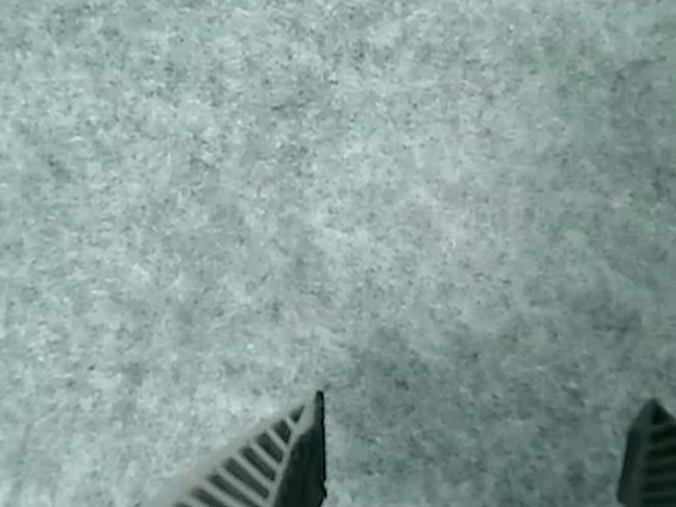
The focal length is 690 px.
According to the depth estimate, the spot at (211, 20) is sixteen centimetres from the camera.
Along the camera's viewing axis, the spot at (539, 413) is fourteen centimetres out.
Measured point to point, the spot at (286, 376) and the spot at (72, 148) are seven centimetres apart.
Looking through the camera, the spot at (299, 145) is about fifteen centimetres away.
